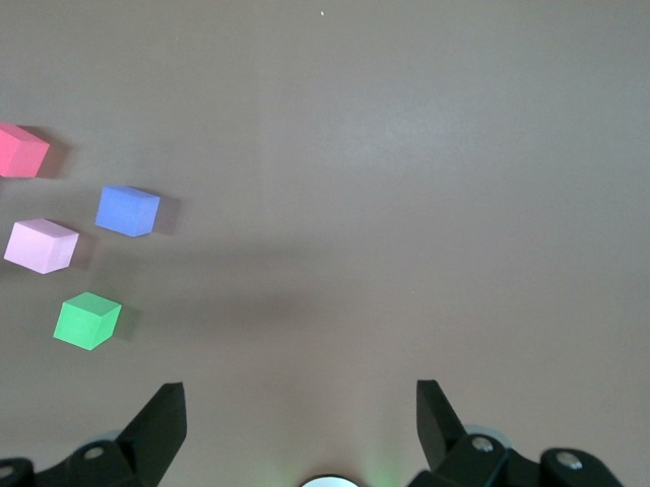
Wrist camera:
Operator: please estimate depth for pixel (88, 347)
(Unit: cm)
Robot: about 60.0 cm
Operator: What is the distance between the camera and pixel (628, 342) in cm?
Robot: about 65.5 cm
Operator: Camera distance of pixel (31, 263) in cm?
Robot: about 58.1 cm
